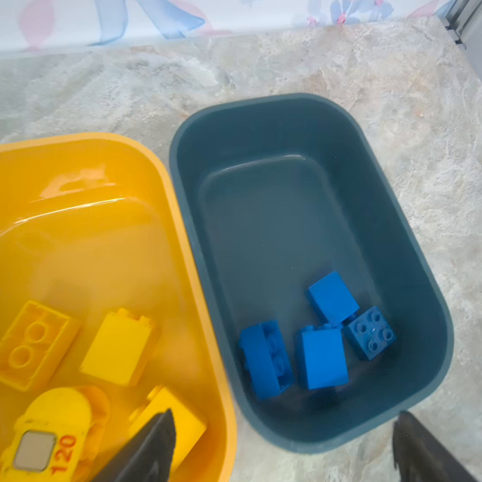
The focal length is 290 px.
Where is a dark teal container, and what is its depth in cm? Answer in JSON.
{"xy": [291, 209], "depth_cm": 28.9}
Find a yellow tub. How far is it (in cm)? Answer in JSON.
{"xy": [51, 220], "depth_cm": 24.3}
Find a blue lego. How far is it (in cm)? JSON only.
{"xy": [262, 341], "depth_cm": 21.4}
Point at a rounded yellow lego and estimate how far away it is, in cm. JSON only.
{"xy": [48, 457], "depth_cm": 17.2}
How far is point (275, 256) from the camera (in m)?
0.27
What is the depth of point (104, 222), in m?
0.25
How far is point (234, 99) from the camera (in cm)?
32.3
